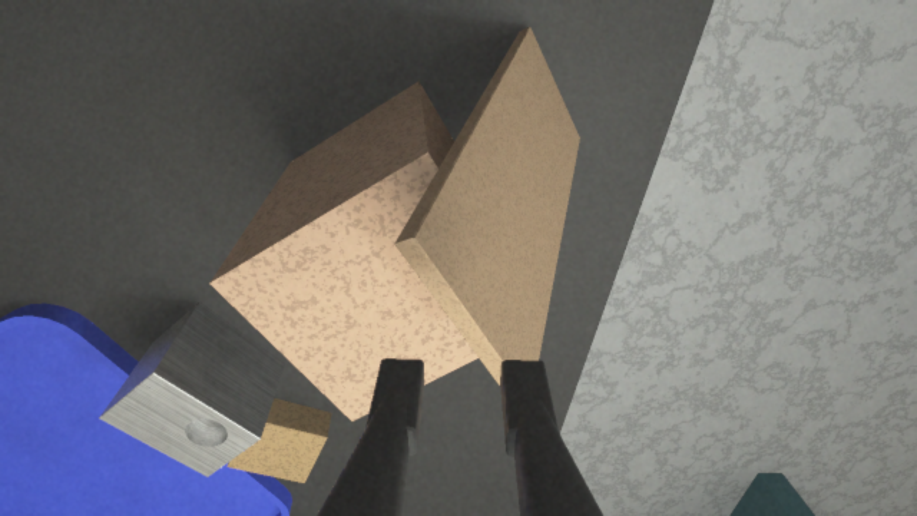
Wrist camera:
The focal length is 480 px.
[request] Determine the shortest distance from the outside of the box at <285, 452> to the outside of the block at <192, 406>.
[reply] ~0.4 cm.
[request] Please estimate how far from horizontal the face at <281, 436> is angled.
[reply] ~1 deg.
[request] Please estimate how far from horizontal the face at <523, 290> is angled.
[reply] ~66 deg.
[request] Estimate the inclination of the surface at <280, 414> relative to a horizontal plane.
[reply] ~90 deg.
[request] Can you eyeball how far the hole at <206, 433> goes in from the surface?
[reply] ~1.6 cm.
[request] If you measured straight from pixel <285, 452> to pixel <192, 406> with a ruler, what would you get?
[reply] ~11.8 cm.
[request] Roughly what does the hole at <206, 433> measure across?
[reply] ~2.6 cm.
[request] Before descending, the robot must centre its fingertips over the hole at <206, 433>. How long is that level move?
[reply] ~23.0 cm.
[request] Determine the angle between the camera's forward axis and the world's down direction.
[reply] ~30 deg.
